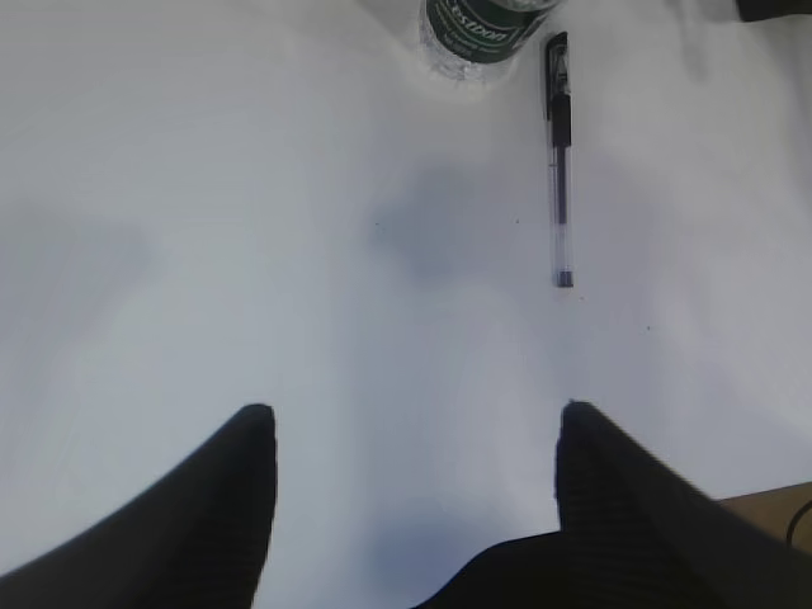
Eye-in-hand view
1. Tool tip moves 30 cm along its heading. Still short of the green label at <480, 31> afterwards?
Nope.
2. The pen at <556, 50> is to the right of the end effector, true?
Yep.
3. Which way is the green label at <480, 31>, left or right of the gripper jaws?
Right, as far as I can tell.
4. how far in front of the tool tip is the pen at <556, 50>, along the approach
Still 29.8 cm.
